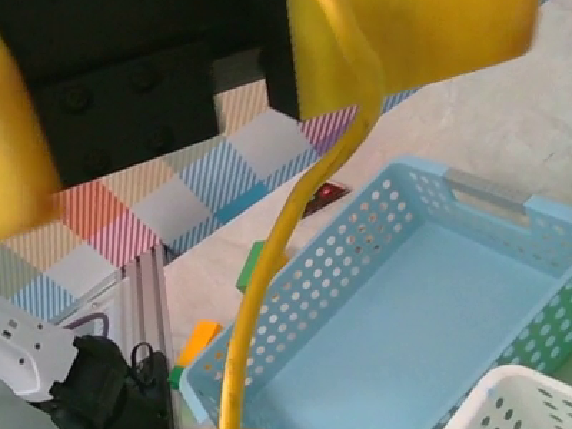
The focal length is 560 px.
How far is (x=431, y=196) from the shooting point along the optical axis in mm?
532

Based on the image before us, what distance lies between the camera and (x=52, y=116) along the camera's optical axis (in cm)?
11.7

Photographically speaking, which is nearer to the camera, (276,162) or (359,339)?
(359,339)

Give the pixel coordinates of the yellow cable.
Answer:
(265, 279)

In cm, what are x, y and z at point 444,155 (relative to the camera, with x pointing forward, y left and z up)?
(63.3, -16.8, 6.3)

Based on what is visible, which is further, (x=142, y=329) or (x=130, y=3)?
(x=142, y=329)

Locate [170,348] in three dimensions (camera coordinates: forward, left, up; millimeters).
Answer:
(661, 139, -162)

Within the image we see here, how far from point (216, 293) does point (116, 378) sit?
0.640 ft

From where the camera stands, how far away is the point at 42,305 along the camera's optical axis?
2.762ft

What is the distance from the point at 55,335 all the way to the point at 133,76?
0.426 metres

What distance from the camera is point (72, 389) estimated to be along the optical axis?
1.578ft

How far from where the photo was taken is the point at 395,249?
22.45 inches

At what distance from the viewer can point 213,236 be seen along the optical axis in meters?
0.770

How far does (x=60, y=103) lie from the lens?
4.59 inches

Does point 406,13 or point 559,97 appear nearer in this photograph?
point 406,13

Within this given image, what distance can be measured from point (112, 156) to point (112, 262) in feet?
2.472

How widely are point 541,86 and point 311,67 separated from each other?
22.61 inches

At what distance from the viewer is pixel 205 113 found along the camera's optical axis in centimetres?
13.4
